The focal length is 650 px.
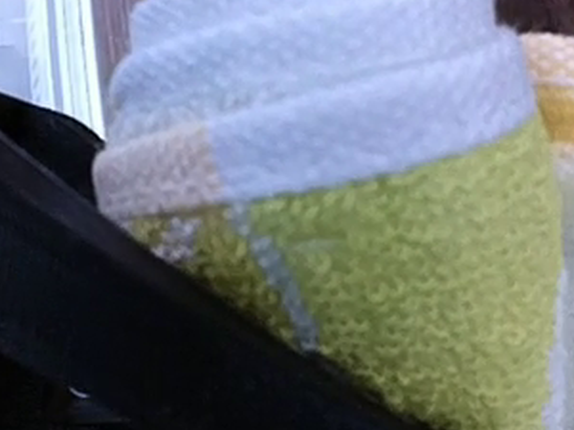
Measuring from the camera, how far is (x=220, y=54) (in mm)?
56

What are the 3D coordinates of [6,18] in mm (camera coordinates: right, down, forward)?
(-213, -143, 441)

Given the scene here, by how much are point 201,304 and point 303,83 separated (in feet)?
0.07

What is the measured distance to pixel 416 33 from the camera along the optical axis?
52mm

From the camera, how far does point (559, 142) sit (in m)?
0.07

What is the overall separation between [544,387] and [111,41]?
20.2cm

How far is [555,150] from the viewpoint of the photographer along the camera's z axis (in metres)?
0.07

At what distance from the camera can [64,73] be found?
0.29 meters

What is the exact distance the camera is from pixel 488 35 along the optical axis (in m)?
0.06

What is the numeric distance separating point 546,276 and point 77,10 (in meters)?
0.25

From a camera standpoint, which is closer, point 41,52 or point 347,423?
point 347,423

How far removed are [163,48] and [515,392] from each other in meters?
0.05

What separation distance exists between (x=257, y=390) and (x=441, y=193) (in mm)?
22

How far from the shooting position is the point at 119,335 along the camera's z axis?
1.84 inches

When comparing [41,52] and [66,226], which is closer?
[66,226]

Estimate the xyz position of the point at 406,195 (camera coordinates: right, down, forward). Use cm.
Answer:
(1.0, -0.2, 5.2)

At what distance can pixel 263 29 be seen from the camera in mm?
55

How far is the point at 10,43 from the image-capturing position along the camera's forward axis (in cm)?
42.8

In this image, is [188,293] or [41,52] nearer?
[188,293]

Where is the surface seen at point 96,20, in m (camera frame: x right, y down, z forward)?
(-0.075, -0.074, 0.238)
